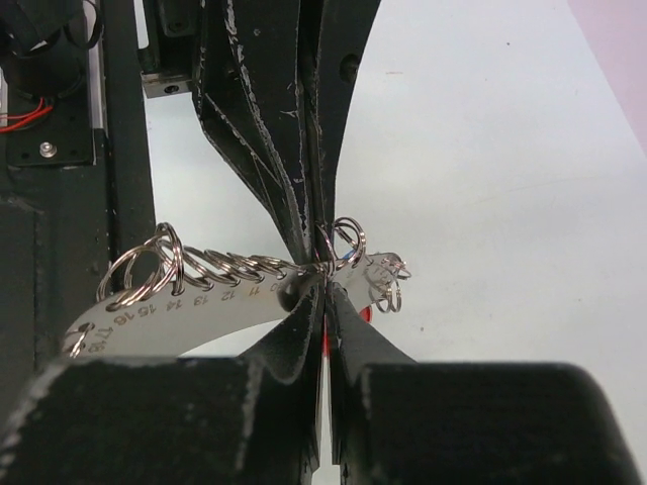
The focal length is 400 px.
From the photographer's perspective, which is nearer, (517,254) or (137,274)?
(137,274)

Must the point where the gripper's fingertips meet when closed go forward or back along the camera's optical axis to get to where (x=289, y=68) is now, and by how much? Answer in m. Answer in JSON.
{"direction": "back", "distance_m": 0.025}

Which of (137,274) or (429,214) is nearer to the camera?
(137,274)

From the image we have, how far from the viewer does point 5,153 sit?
37.0cm

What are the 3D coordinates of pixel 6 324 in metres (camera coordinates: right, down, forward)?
(-0.267, 0.066, 0.325)

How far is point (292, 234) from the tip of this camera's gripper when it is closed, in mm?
30

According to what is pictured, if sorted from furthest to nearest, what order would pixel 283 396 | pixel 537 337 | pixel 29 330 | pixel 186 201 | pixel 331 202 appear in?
pixel 537 337 > pixel 186 201 > pixel 29 330 > pixel 331 202 > pixel 283 396

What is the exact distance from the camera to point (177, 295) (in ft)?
0.49

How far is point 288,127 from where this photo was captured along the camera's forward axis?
0.14m

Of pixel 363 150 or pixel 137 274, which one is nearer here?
pixel 137 274

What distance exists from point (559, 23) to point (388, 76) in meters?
0.37

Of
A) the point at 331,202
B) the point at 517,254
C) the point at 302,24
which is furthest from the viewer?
the point at 517,254

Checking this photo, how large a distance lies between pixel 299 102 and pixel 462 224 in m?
0.38

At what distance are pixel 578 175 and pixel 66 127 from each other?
2.084 feet

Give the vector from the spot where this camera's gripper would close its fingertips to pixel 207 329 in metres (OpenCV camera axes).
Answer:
(-0.049, 0.019, 0.016)

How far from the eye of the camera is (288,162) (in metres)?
0.14

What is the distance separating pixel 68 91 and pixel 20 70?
1.88 inches

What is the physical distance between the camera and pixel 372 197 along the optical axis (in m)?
0.46

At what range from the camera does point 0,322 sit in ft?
1.06

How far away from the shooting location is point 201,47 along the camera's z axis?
0.13 meters

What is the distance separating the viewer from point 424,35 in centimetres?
57.0

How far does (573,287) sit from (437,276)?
0.19m

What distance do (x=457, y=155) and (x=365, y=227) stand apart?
17.3cm

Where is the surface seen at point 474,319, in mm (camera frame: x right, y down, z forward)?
(162, 83, 437)

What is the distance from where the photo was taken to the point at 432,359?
0.41 meters

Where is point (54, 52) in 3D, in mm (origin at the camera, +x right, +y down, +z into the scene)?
(-248, -175, 354)

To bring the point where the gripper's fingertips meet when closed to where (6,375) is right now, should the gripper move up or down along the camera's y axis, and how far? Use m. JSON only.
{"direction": "down", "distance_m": 0.087}
